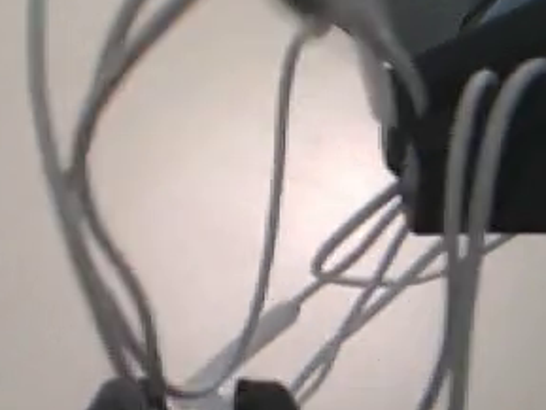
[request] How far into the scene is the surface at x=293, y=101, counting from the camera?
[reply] 81.9 cm
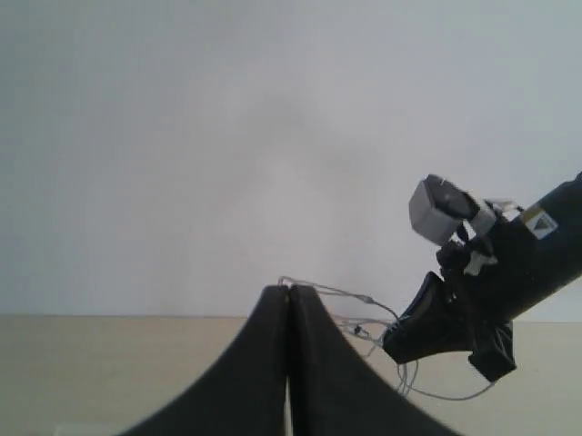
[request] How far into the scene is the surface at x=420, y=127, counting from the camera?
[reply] 73.5 cm
